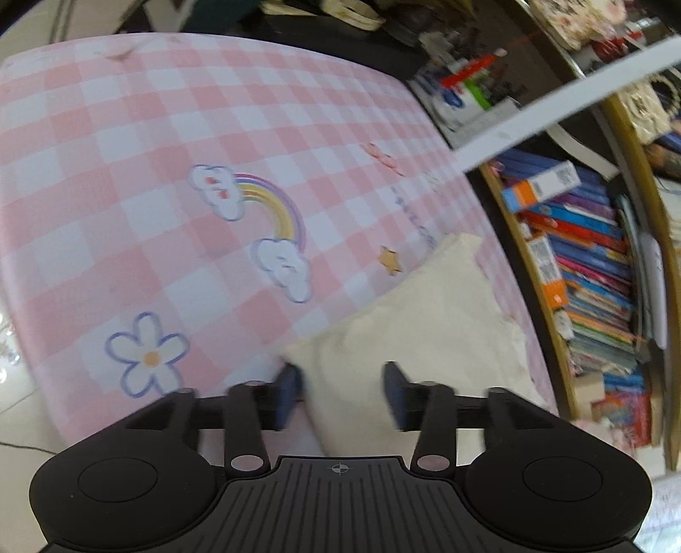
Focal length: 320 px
Comparing the point at column 328, row 223 and the point at column 542, row 277, the smaller distance from the camera belongs to the point at column 328, row 223.
Looking at the point at column 570, row 357 and the point at column 245, row 511, what sits nearer the lens is the point at column 245, row 511.
The point at column 558, row 214 lies at roughly 478 millimetres from the camera.
The camera is separated from the point at column 309, row 404 by 161 millimetres.
The point at column 80, row 172 sits 109 millimetres from the camera.
